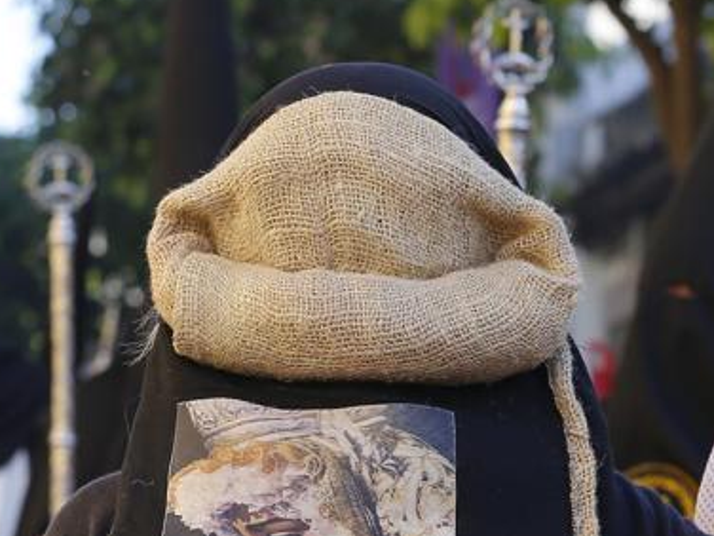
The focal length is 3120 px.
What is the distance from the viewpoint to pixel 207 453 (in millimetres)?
2835

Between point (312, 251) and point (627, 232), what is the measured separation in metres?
26.8

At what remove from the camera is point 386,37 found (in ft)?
88.9

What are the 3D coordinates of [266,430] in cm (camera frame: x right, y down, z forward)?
(-8, 15, 284)

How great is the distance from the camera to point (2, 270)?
118 feet

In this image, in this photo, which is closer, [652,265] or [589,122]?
[652,265]

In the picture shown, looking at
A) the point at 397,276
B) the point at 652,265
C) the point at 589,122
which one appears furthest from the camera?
the point at 589,122

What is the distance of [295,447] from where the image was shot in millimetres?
2831

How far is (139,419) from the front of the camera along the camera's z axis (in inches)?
115

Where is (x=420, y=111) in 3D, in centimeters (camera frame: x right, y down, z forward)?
(6, -15, 294)

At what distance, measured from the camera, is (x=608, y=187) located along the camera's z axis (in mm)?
29655

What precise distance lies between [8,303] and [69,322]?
27.2 meters

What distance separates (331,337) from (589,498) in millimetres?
292

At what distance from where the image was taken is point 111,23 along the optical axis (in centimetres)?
2643

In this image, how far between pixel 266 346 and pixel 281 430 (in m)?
0.08

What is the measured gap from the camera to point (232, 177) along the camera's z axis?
9.56 ft

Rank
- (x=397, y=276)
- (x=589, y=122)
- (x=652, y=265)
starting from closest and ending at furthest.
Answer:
(x=397, y=276), (x=652, y=265), (x=589, y=122)

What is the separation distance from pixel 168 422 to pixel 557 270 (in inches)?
15.2

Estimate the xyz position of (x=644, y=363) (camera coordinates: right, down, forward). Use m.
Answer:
(0.51, 0.17, 5.54)

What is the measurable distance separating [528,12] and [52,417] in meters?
3.23

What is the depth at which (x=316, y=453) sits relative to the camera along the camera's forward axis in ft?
9.29
